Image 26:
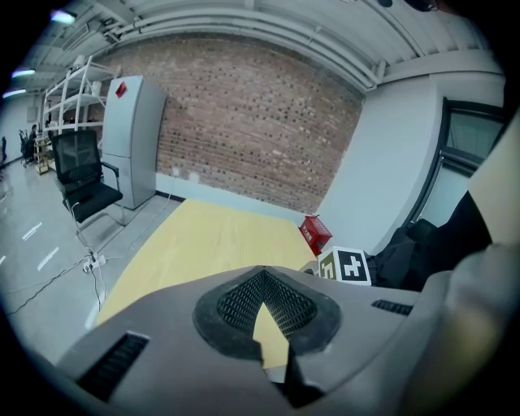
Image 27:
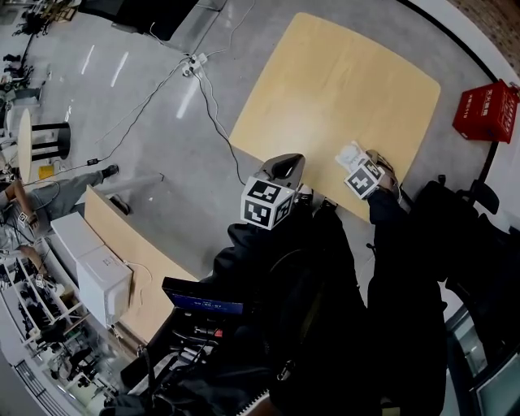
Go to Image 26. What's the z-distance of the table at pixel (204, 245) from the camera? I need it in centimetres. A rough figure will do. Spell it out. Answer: Thirty-six centimetres.
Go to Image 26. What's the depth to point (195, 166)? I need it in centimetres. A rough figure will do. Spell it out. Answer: One hundred forty-seven centimetres.
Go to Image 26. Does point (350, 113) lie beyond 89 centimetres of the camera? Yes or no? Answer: Yes.
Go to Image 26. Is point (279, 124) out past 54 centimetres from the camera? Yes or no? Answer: Yes.
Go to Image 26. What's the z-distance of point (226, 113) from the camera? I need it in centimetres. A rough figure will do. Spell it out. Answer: One hundred twenty-one centimetres.
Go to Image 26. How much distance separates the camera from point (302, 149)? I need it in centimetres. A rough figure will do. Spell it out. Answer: One hundred forty-eight centimetres.
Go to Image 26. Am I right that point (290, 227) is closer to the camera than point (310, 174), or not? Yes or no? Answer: Yes.
